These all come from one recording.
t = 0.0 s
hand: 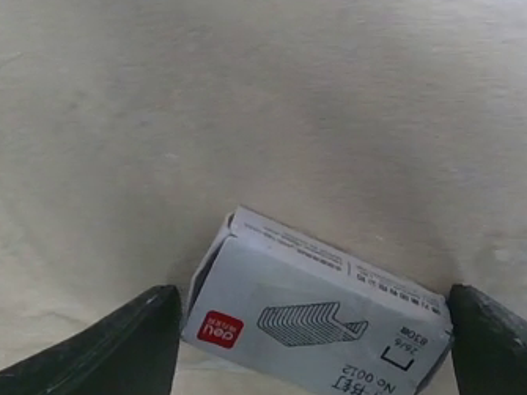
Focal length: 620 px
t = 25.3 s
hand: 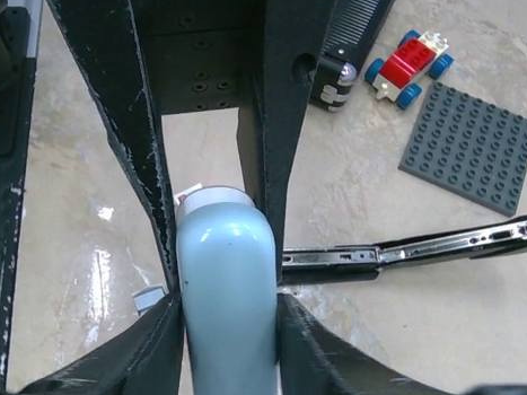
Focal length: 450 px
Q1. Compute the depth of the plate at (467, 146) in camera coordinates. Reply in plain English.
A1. The estimated depth of the plate at (467, 146) from the camera is 47.7cm.

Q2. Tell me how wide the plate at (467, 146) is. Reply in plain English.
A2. Measured across, the plate at (467, 146) comes to 12.8cm.

